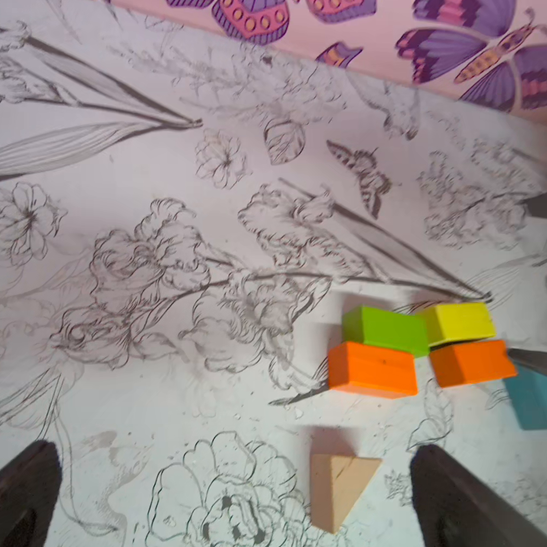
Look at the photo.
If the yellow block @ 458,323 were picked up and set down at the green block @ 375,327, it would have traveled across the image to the left.
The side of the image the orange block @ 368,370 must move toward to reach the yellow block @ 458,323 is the right.
